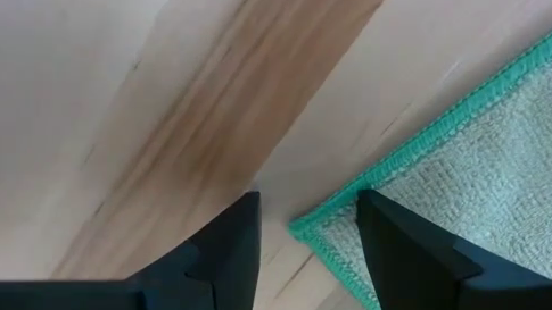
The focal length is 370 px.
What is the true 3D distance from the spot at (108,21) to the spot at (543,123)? 11 centimetres.
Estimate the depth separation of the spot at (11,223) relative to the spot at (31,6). 2 centimetres.
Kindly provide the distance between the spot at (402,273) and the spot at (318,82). 5 centimetres.
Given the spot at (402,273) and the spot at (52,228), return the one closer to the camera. The spot at (402,273).
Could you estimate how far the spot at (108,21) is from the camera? 8 centimetres.
